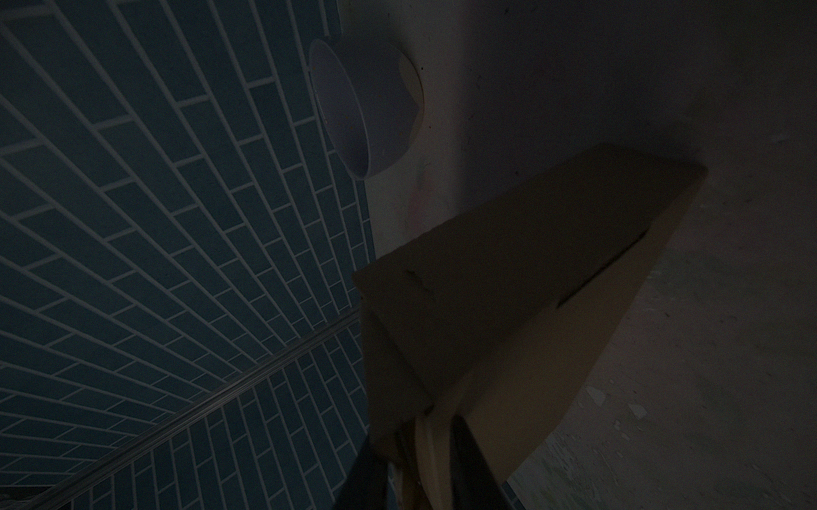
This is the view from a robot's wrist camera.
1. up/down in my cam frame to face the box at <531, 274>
up
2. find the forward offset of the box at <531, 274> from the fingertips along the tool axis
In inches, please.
about 0.9 inches
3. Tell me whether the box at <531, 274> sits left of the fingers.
no
